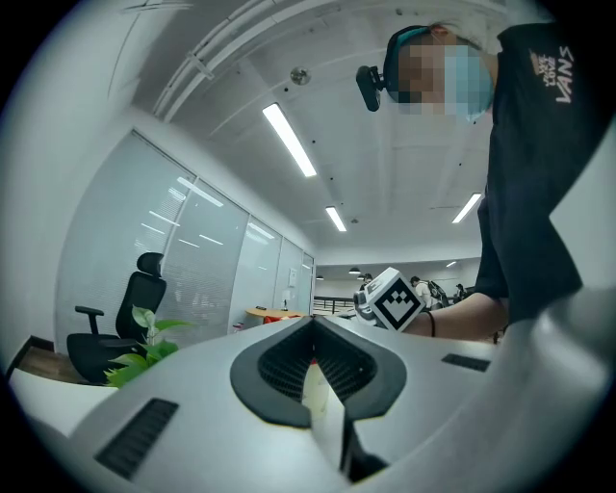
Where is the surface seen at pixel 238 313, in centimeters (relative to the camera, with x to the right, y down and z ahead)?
(-114.5, 111.7, 208.2)

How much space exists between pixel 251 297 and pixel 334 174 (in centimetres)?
314.1

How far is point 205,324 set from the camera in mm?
1602

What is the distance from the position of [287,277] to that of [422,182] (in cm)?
410.7

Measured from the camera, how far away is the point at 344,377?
64 millimetres

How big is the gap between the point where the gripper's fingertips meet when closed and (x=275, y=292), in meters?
3.142

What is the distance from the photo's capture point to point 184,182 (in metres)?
1.469

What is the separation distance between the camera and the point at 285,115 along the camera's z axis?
4.321 ft

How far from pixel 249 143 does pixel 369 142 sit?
228.8 centimetres

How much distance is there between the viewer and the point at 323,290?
6.263 metres

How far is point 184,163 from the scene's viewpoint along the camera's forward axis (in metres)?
1.424

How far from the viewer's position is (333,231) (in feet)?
18.135

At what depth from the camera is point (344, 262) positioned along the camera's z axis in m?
5.127

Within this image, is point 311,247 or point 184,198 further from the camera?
point 311,247

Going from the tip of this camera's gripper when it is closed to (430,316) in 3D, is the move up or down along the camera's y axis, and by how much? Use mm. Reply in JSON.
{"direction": "down", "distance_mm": 61}

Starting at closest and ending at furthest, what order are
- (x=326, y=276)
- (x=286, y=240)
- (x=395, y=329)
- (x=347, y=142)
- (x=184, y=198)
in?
(x=395, y=329) → (x=184, y=198) → (x=347, y=142) → (x=286, y=240) → (x=326, y=276)

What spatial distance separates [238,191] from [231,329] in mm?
2316

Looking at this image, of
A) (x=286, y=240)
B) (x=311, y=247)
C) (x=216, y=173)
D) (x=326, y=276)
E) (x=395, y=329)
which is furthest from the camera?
(x=326, y=276)

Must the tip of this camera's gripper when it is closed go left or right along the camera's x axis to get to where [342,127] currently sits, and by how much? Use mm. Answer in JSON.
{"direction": "right", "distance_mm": 572}

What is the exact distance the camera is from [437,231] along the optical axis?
439.9 cm

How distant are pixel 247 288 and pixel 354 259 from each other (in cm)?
382.9

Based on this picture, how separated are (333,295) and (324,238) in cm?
255.2

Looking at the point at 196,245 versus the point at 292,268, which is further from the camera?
the point at 292,268

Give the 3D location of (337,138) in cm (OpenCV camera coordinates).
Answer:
(52.6, -198.9, 234.0)

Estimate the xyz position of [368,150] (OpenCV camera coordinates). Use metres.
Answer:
(1.176, -1.874, 2.493)

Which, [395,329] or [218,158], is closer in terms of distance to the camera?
[395,329]

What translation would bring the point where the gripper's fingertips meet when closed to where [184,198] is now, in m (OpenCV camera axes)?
(-1.611, -0.640, 1.374)
